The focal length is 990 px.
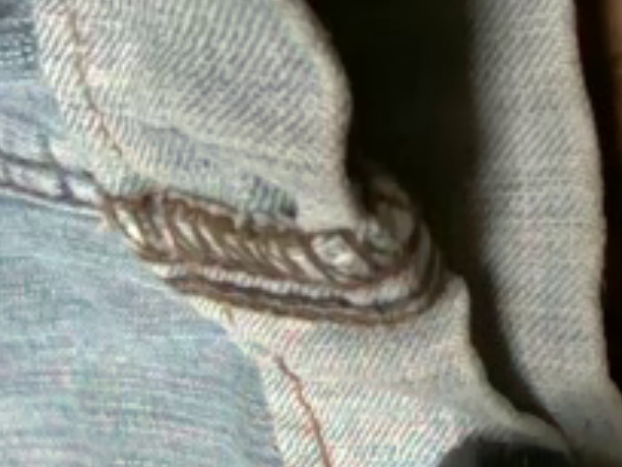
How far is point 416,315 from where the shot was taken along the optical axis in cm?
9.4

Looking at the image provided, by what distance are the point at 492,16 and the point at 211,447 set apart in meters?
0.075

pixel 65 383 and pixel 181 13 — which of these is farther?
pixel 65 383

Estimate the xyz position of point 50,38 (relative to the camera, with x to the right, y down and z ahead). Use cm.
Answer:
(-2.2, -1.8, 9.3)

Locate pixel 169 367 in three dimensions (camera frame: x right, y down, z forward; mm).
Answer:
(-17, 17, 136)

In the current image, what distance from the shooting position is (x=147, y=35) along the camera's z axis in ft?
0.280

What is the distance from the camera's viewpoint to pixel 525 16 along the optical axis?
81 mm

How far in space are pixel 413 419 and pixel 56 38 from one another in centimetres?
4.9

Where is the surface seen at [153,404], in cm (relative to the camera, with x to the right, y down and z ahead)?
(-2.0, 2.2, 14.0)

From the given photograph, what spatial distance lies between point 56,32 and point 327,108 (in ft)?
0.091

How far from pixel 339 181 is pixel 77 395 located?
0.260ft

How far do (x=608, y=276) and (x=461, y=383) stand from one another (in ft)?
0.058

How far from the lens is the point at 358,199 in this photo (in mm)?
87

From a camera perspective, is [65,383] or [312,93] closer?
[312,93]

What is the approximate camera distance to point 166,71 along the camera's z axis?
0.283 ft

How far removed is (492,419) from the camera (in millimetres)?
96

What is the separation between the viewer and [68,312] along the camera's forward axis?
0.473ft

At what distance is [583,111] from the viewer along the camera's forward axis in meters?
0.081

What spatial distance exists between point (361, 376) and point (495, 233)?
0.84 inches

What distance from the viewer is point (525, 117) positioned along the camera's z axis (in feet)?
0.279
